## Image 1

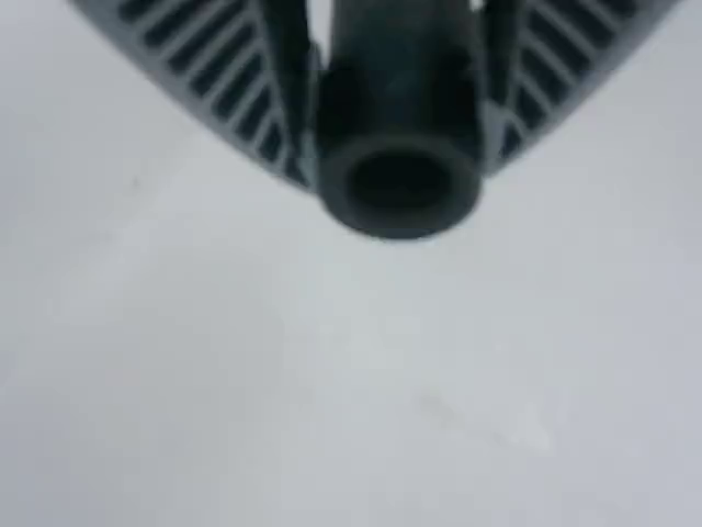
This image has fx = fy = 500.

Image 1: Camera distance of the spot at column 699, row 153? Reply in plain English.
The depth is 5 in.

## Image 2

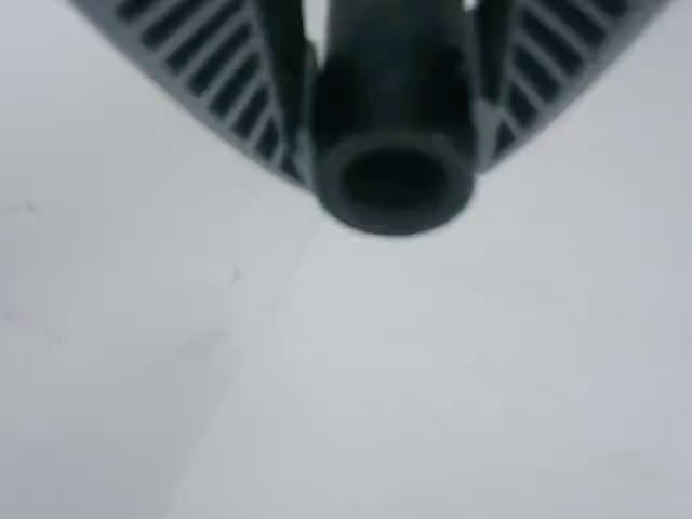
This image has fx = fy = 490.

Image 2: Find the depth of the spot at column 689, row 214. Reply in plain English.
Looks like 6 in.

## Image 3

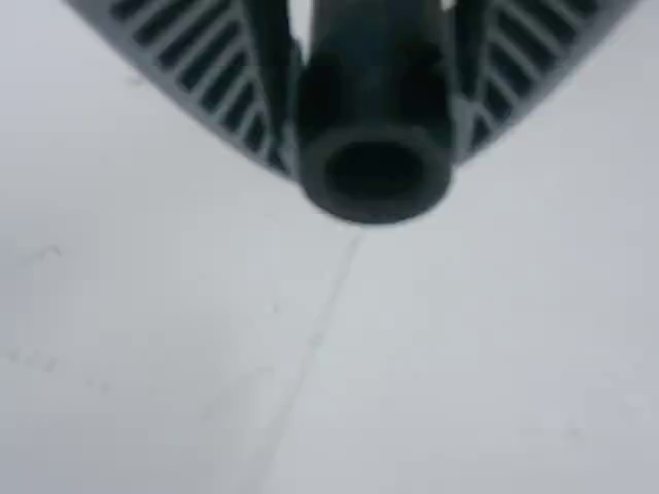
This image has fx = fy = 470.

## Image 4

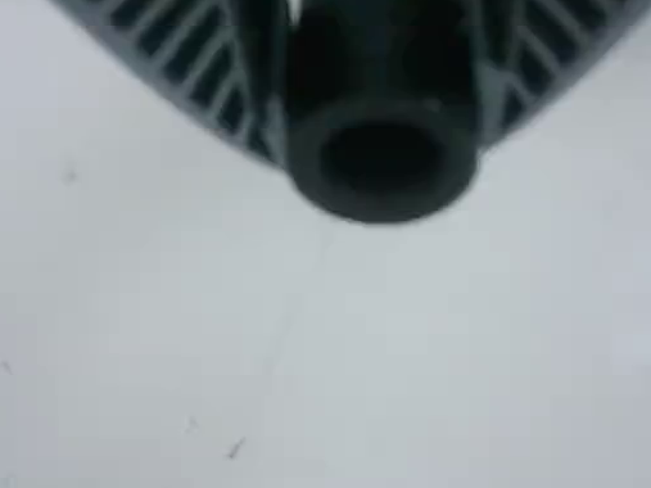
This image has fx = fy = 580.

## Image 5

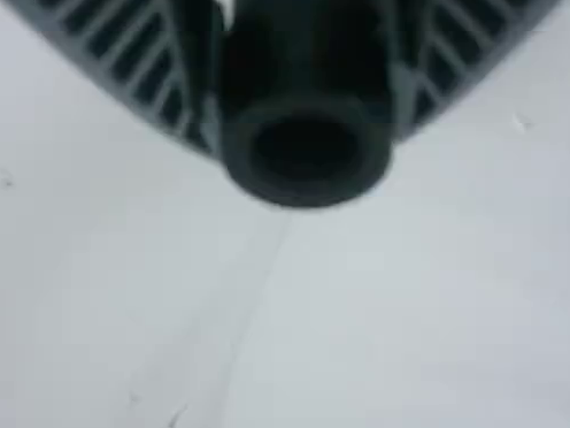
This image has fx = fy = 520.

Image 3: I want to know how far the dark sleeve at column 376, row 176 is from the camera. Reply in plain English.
That's 3 in.

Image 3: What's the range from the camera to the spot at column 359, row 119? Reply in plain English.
Estimated at 3 in.

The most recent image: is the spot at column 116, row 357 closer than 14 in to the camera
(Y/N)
Y

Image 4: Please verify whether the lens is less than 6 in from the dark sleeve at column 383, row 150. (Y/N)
Y

